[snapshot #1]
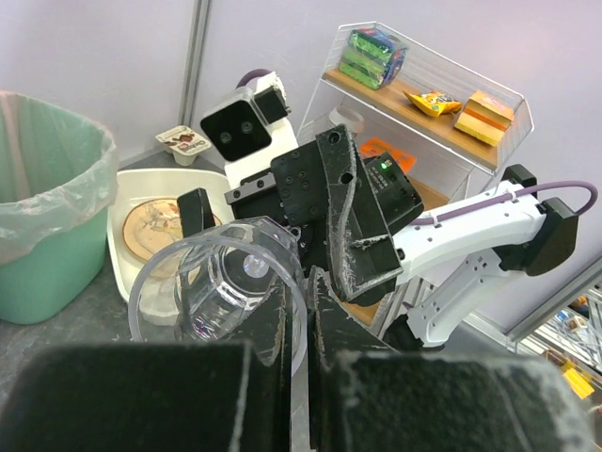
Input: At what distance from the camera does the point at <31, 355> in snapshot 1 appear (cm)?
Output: 3.3
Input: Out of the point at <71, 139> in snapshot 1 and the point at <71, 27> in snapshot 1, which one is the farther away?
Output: point at <71, 27> in snapshot 1
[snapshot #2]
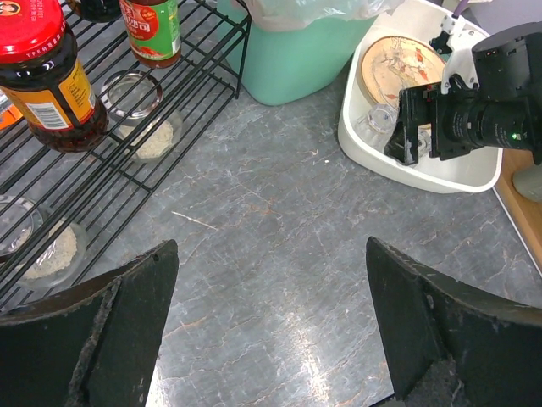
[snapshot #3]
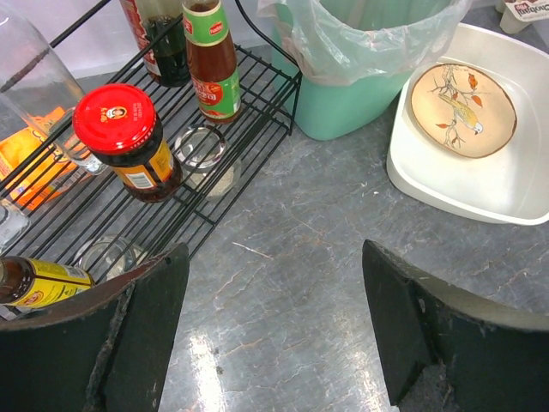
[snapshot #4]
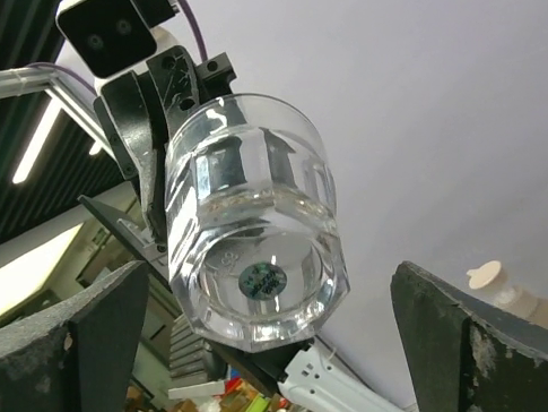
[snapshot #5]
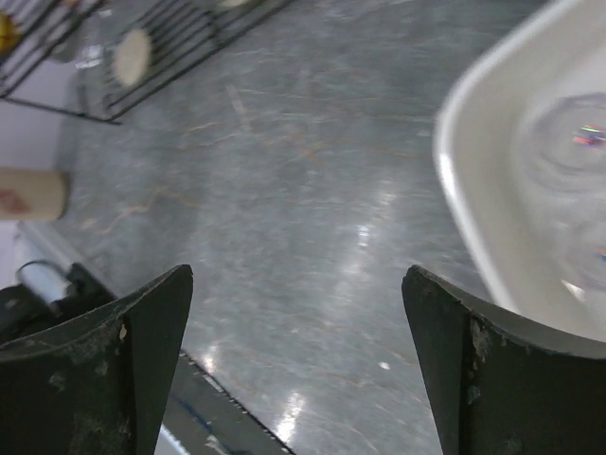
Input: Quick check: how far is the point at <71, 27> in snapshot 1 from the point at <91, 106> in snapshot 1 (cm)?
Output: 15.8
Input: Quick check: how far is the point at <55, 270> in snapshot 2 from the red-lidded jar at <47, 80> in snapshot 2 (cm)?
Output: 23.2
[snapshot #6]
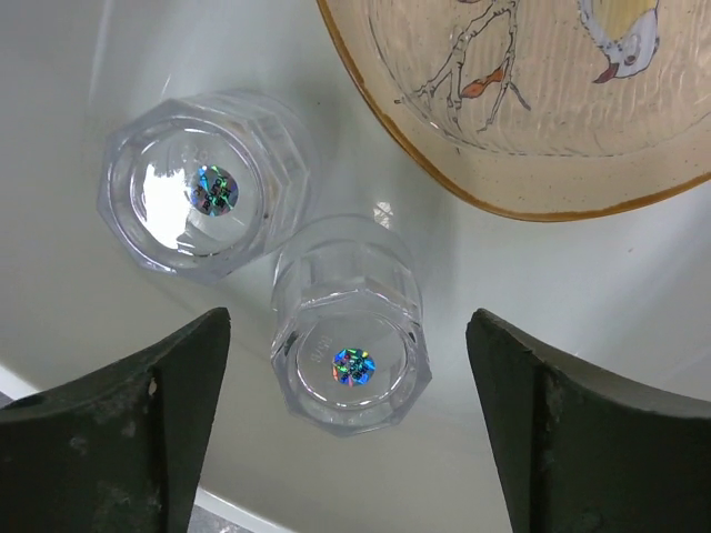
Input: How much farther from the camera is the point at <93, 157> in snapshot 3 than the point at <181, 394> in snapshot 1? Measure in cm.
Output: 34.6
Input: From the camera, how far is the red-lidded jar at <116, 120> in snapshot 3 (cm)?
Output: 27.5
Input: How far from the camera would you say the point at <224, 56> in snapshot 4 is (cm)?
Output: 24.4
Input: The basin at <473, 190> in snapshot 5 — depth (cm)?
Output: 24.4
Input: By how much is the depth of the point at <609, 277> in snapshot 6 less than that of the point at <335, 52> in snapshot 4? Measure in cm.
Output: 42.7
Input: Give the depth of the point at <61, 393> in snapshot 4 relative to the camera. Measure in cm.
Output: 8.7
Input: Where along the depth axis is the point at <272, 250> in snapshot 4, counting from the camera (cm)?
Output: 10.9
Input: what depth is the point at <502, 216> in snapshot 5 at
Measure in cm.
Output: 27.3
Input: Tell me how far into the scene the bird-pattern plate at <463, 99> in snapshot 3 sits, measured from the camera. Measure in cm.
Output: 63.8
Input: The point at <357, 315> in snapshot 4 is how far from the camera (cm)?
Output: 78.0
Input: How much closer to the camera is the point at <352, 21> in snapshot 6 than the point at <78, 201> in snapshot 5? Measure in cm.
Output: 45.8
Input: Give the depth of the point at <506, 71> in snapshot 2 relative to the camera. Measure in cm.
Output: 30.9
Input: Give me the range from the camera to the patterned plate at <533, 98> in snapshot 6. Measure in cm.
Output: 16.4
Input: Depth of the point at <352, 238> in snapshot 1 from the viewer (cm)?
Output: 20.0
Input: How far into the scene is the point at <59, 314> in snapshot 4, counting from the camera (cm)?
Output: 9.8
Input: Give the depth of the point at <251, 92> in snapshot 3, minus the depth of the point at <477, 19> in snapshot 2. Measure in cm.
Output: -22.2
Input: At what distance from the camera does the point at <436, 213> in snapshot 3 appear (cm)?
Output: 57.3
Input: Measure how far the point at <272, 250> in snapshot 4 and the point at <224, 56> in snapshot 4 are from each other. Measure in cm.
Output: 16.6
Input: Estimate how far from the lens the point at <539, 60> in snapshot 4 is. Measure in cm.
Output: 54.4
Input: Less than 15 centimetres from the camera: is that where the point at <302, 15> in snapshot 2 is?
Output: No
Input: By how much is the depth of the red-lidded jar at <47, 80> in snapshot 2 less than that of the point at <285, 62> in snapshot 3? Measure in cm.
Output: 24.2
